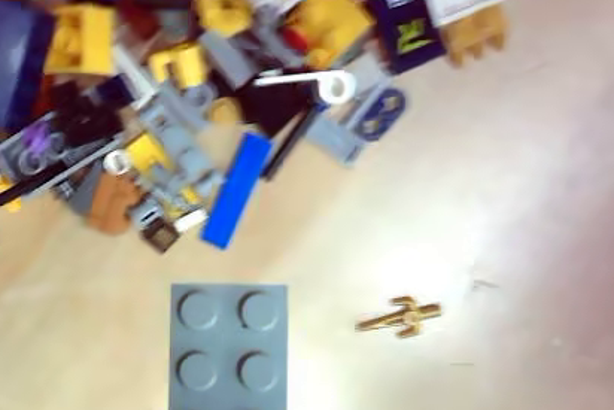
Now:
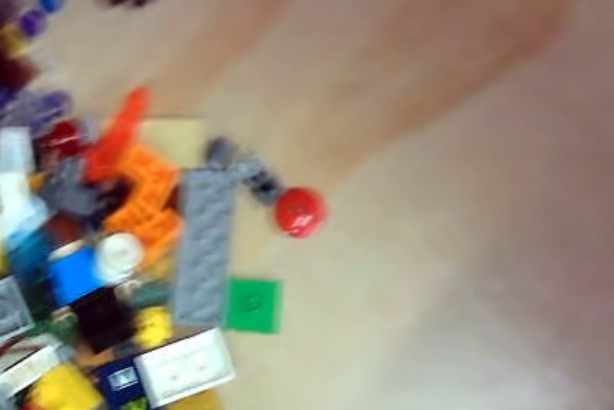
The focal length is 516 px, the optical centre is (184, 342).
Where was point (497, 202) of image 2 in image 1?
out of view
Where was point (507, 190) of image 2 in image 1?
out of view
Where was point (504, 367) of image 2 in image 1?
out of view
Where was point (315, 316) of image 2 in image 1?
out of view
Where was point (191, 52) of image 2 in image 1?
out of view
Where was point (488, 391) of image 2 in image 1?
out of view
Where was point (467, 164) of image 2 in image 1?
out of view
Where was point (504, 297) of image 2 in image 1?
out of view
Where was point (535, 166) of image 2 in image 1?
out of view
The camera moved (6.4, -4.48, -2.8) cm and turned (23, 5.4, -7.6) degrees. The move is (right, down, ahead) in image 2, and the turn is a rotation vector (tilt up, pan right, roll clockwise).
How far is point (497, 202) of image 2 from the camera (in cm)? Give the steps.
Match in image 1: out of view, so can't triangulate
Estimated depth ≈ 17.9 cm
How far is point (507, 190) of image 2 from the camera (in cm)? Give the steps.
Match in image 1: out of view, so can't triangulate
Estimated depth ≈ 18.0 cm
